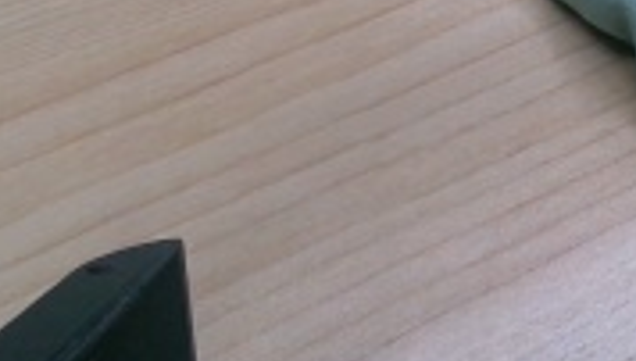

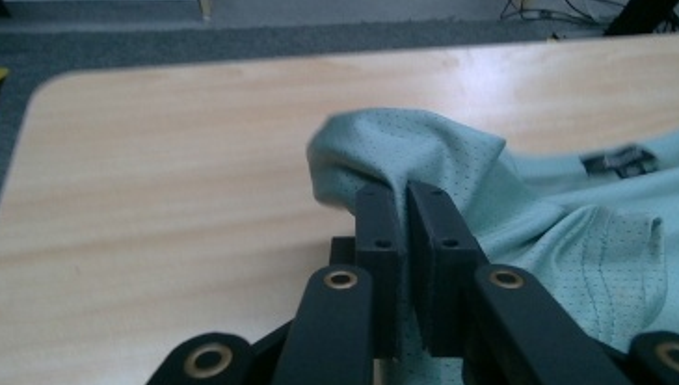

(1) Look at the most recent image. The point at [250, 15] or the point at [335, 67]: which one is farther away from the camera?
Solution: the point at [250, 15]
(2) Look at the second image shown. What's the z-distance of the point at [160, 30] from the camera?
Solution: 122.9 cm
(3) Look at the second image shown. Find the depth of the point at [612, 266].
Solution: 20.1 cm
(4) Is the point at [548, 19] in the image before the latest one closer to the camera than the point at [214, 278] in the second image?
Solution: yes
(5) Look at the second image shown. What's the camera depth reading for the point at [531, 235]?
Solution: 20.4 cm
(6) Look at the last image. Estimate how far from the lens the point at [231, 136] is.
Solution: 25.2 cm
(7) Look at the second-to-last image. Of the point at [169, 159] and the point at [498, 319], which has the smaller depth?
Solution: the point at [498, 319]
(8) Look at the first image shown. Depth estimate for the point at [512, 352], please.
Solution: 11.6 cm
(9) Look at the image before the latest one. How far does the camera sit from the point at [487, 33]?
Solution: 15.2 cm
